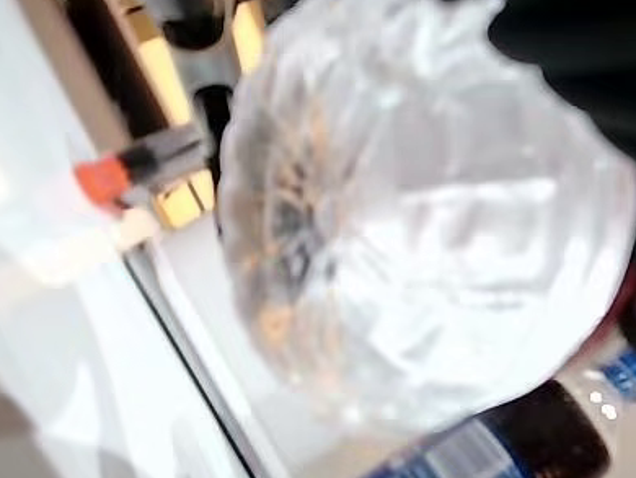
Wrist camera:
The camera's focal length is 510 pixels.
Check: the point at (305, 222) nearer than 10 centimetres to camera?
Yes.
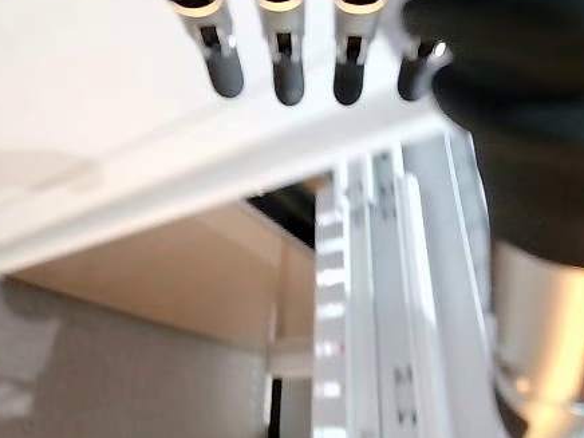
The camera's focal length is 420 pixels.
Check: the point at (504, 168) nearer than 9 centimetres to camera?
Yes.
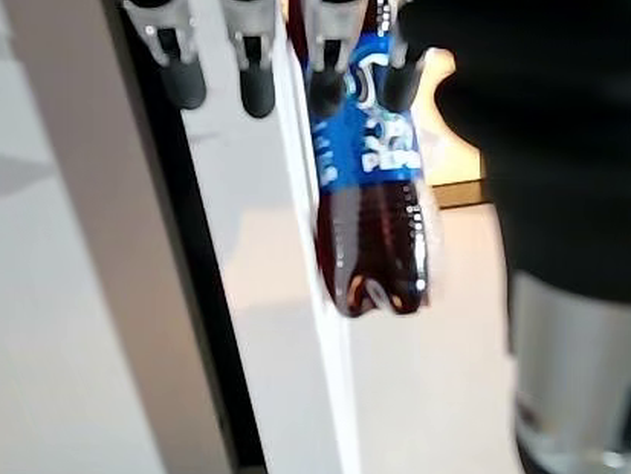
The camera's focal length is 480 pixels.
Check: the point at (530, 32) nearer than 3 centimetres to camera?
No.
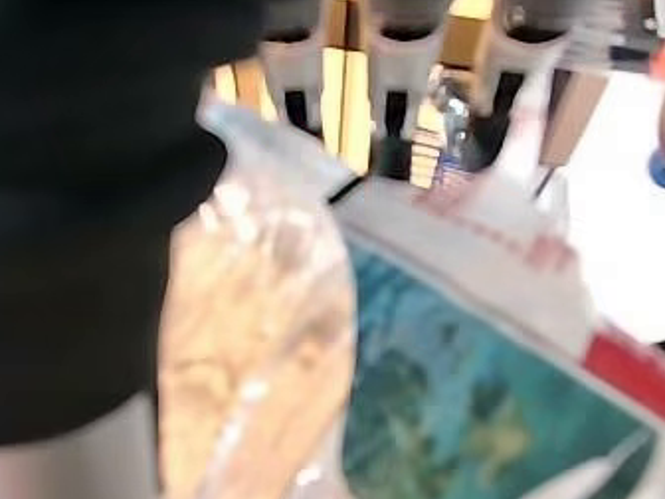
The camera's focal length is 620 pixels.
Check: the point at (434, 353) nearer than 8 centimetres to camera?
No.
